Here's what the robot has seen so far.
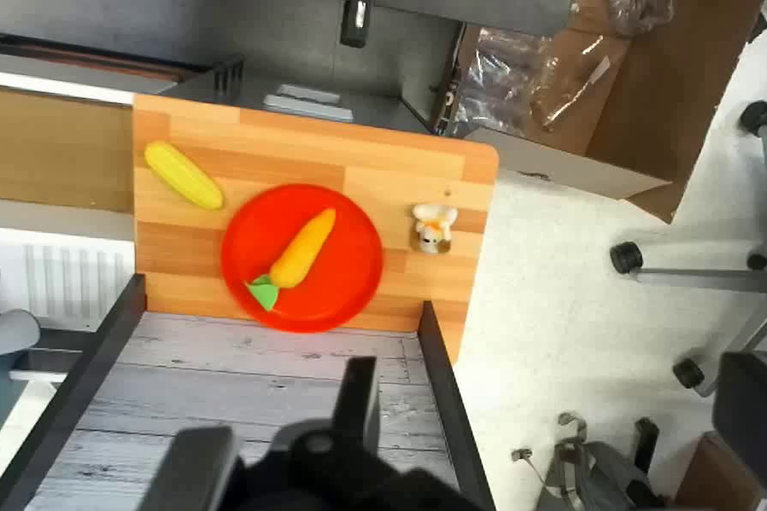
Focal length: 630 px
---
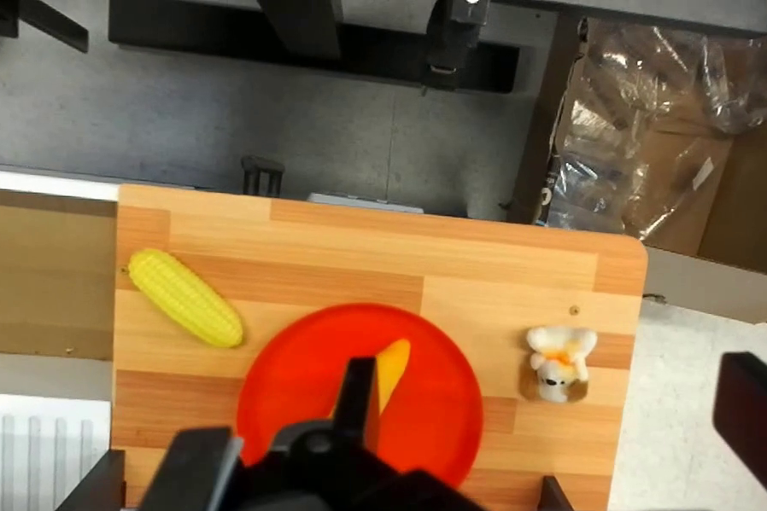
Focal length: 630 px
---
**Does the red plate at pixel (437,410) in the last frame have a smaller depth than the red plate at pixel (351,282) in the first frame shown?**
yep

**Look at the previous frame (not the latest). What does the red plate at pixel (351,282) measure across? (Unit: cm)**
18.1 centimetres

